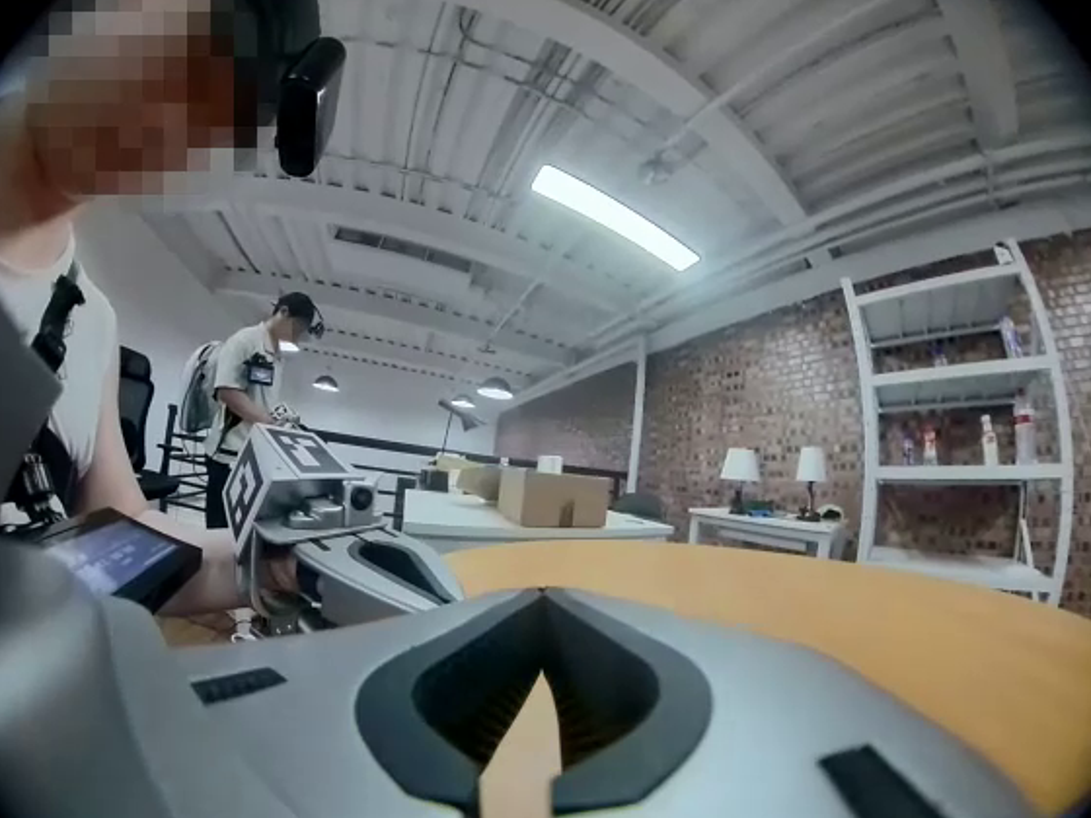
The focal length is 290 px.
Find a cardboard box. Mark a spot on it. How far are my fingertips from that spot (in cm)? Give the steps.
Where the fingertips would meet: at (527, 574), depth ~ 10.7 cm
Cardboard box: at (530, 497), depth ~ 65.2 cm
Forward = object depth - fingertip depth = 65.2 - 10.7 = 54.5 cm
Right of the fingertips ~ -2.6 cm
Down from the fingertips ~ 8.5 cm
Distance = sqrt(forward**2 + right**2 + down**2) = sqrt(54.5**2 + (-2.6)**2 + 8.5**2) = 55.2 cm
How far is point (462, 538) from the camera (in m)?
0.57
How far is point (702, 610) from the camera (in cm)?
30.3
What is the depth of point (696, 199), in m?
1.61
